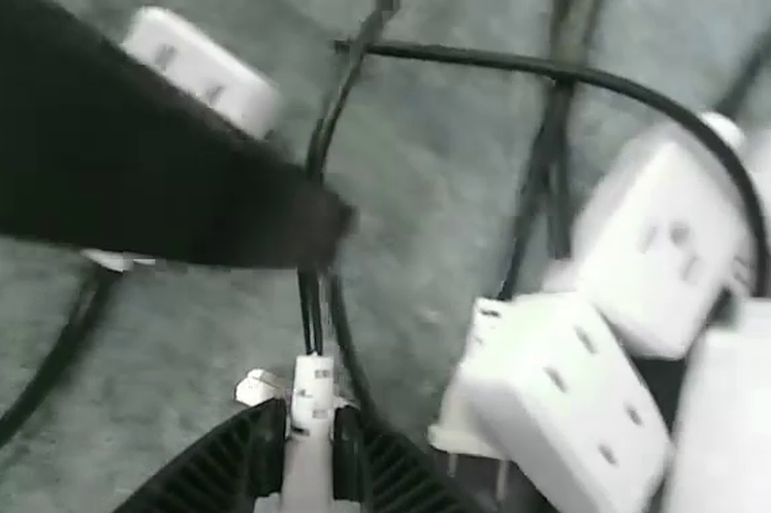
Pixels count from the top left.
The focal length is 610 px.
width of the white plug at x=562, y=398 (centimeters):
3
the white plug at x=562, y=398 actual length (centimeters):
5
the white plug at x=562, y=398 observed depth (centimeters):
13
